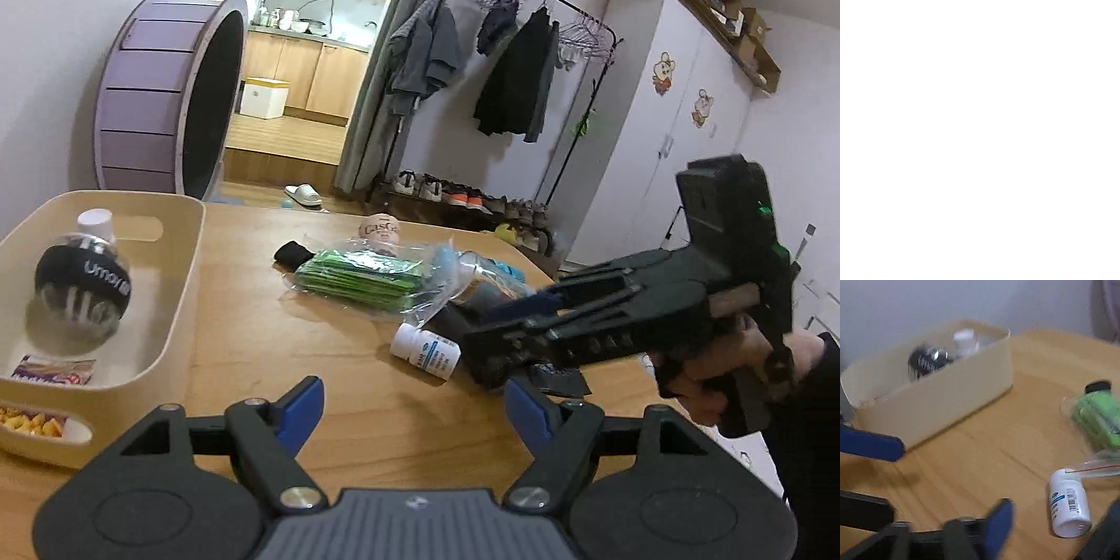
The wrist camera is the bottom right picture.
Q1. How far is the white pill bottle at <1068, 503> from where the picture was taken? [cm] No need to be exact.
A1. 19cm

Q2. How far is point <1093, 557> from where the picture was taken? [cm] No need to be exact.
A2. 15cm

Q3. How far is the overlapping plastic bag at <1118, 456> from where the picture was taken? [cm] No need to be exact.
A3. 20cm

Q4. How far is the worktop at <988, 456> from where the picture was taken? [cm] No need to be exact.
A4. 28cm

